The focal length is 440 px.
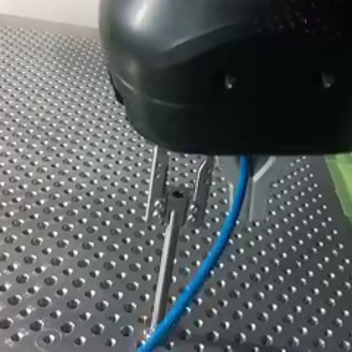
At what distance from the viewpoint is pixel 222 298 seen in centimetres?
34.4

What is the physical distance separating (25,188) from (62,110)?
16.2 cm

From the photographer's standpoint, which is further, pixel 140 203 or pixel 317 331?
pixel 140 203

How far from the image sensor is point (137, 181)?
45.8cm

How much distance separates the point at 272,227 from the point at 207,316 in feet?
0.421

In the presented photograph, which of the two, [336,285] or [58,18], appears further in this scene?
[58,18]

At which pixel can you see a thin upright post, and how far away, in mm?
(165, 264), 270 mm

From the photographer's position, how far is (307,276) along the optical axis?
0.374m

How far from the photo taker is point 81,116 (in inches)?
21.92

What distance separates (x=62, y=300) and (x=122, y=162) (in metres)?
0.191

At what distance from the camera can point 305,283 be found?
0.368 meters

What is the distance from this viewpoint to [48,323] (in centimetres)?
30.9

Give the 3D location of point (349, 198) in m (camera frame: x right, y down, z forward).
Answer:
(0.194, 0.025, 0.484)

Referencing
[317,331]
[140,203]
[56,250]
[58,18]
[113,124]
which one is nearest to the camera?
[317,331]

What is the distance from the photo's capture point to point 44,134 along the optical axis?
511mm

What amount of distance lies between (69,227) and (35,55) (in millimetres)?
392

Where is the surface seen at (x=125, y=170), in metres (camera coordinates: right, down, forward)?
(-0.052, -0.005, 0.471)

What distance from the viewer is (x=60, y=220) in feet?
1.305
